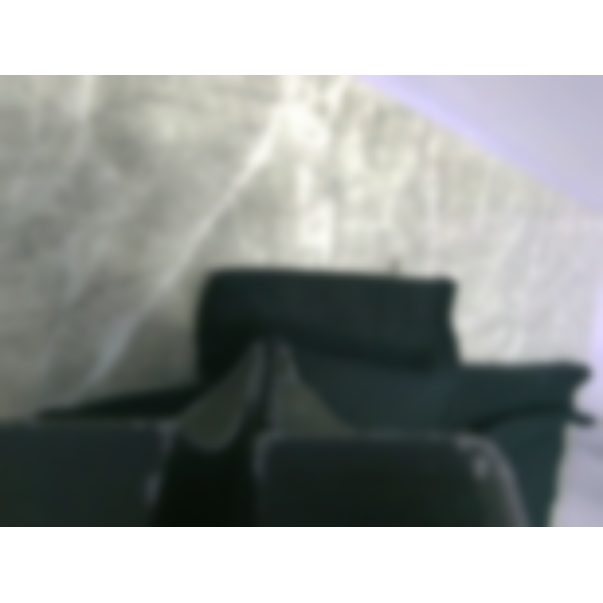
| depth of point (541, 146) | 310mm |
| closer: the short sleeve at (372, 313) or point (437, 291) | The short sleeve at (372, 313) |
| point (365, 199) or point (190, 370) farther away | Point (365, 199) |
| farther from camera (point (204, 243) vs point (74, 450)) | Point (204, 243) |
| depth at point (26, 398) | 113mm |
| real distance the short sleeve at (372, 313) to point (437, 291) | 69mm |
